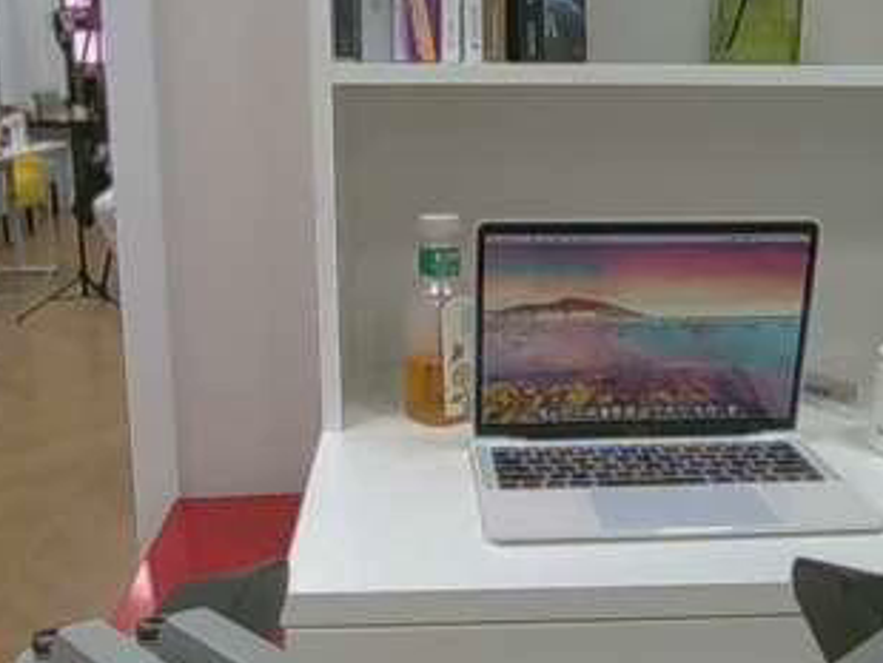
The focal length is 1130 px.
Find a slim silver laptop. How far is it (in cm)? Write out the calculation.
Position in the image: (636, 345)
Endpoints: (671, 224), (680, 537)
Size in pixels = √((680 − 671)² + (537 − 224)²) = 313 px
Real size ≈ 25.8 cm
Distance from the camera = focal length × real size / size in pixels = 1130 × 25.8 / 313 = 93.1 cm
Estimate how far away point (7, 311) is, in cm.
508.1
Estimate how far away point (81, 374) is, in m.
4.088
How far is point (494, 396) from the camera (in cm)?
100.4
